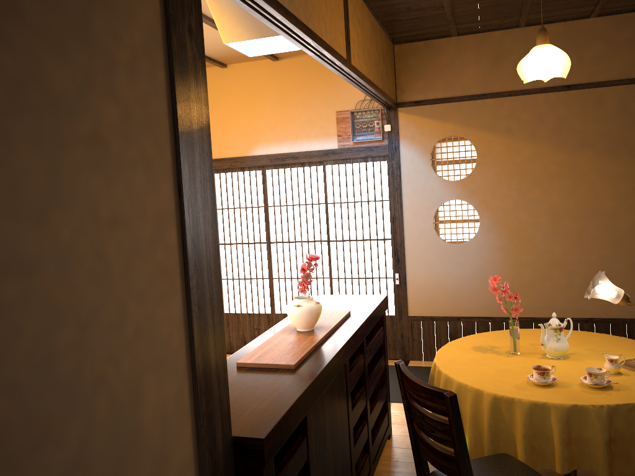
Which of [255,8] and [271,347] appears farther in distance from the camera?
[271,347]

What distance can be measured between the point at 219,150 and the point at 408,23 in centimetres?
236

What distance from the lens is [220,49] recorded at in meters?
5.08

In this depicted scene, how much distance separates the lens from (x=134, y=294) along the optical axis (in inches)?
50.5

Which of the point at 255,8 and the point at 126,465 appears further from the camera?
the point at 255,8

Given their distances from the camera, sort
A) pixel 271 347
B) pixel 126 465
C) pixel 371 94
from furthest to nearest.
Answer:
pixel 371 94 > pixel 271 347 > pixel 126 465

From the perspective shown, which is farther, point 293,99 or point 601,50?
point 293,99

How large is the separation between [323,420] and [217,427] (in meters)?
0.81

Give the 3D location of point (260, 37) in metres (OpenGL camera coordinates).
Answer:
(-0.38, 1.23, -3.67)

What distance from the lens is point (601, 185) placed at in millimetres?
4755

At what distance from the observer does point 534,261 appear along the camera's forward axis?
4959 mm

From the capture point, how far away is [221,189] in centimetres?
588

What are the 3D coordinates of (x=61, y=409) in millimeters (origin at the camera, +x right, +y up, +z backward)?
(-491, -360, -1053)

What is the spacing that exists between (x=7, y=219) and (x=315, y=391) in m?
1.49

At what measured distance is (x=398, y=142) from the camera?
17.2 feet

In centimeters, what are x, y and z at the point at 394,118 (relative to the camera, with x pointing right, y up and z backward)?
(73, 99, -522)

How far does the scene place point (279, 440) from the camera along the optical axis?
1.79m

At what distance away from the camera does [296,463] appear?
6.52 feet

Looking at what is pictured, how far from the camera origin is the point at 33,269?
1.00 meters

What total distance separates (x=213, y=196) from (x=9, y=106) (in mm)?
726

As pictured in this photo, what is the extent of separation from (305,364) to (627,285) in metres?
3.64

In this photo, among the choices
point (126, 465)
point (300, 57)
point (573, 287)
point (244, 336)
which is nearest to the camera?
point (126, 465)

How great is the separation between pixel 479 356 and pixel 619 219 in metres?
2.41
